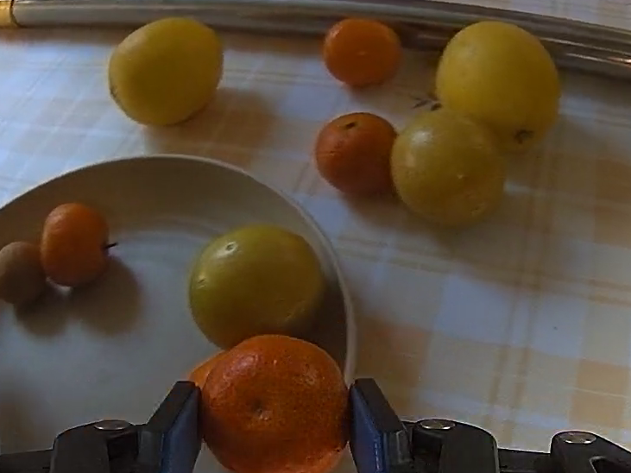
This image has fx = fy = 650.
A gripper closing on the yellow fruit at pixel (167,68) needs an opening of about 58 mm.
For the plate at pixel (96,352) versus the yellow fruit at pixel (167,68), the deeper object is the yellow fruit.
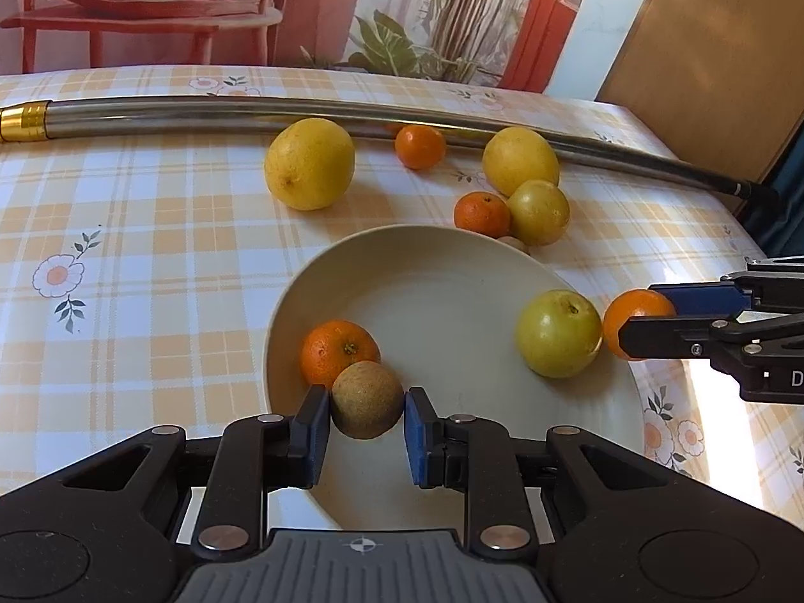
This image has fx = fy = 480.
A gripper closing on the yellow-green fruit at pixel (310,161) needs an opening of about 54 mm.
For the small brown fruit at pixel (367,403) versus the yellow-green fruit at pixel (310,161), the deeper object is the yellow-green fruit.
